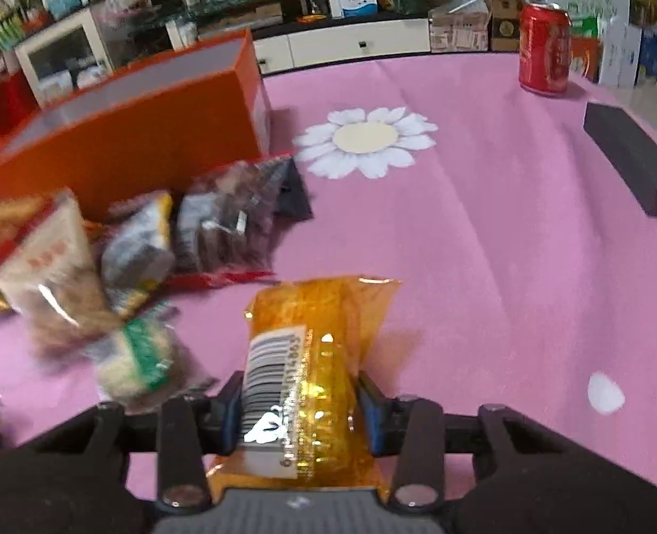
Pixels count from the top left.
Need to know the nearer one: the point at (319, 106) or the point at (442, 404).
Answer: point at (442, 404)
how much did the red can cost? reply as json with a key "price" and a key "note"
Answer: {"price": null, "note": "can't tell the price from a photo"}
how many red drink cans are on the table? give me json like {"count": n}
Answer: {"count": 1}
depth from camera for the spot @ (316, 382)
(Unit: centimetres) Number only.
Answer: 11.5
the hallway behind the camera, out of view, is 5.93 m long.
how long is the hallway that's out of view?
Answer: 5.93 m long
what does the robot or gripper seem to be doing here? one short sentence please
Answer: it seems to be picking up a packaged item from the table.
